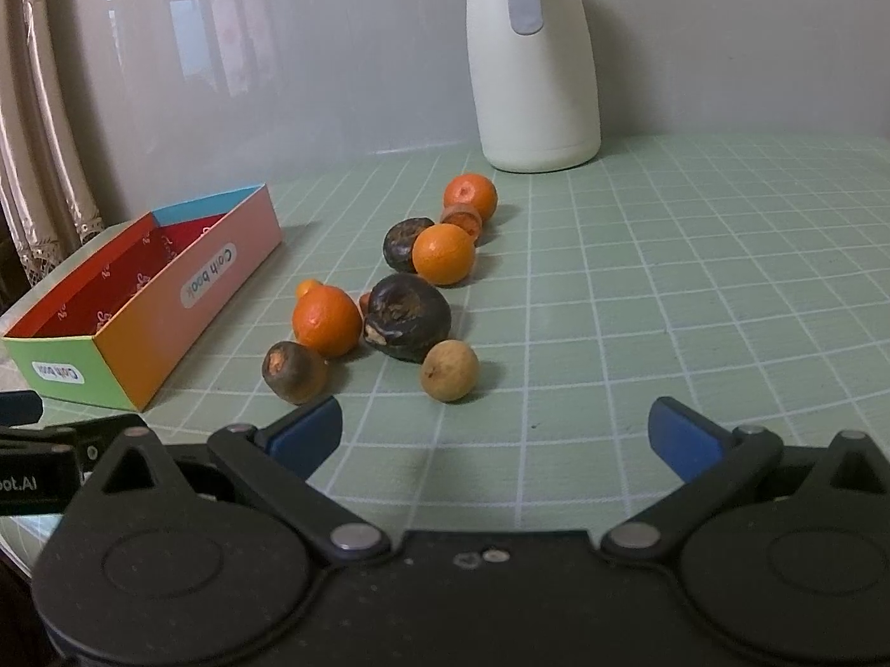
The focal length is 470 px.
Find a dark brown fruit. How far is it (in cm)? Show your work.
Pixel: (407, 319)
Endpoints: (367, 307), (450, 328)
Size in the image = √((450 − 367)² + (328 − 307)²) = 86 px
Actual size ≈ 4.3 cm
Distance = focal length × actual size ÷ size in the image = 470 × 4.3 ÷ 86 = 23.5 cm
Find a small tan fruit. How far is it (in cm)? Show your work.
Pixel: (450, 371)
Endpoints: (427, 393), (471, 349)
Size in the image = √((471 − 427)² + (393 − 349)²) = 62 px
Actual size ≈ 2.7 cm
Distance = focal length × actual size ÷ size in the image = 470 × 2.7 ÷ 62 = 20.5 cm
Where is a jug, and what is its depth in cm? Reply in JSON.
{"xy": [527, 33], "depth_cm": 33.6}
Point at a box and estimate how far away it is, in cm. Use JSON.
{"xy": [111, 331], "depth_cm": 19.9}
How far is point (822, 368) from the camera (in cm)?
17.6
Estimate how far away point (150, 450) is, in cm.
6.7
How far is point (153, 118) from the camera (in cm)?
56.7
